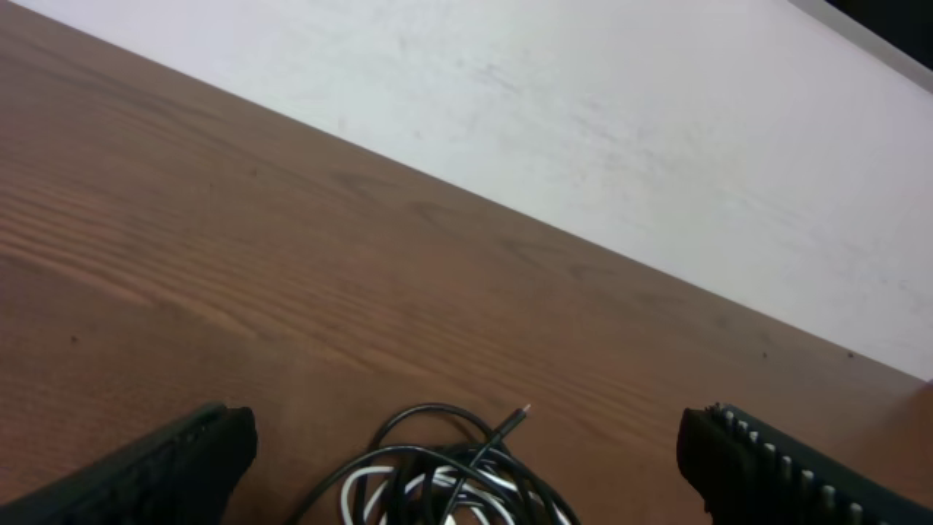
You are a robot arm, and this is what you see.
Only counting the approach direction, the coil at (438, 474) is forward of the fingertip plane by 10.7 cm.
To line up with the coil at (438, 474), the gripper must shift left.
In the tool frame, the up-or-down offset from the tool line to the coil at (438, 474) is 14.2 cm down.
